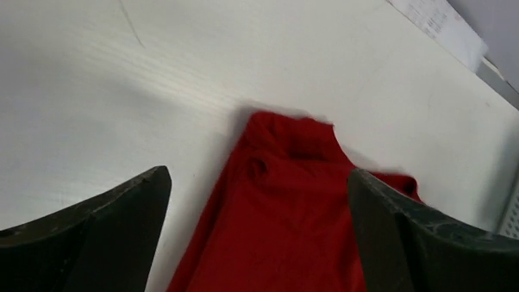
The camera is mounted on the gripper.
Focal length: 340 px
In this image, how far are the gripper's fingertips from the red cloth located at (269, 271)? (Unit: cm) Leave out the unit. 17.8
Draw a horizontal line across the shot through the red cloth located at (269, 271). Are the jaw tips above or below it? above
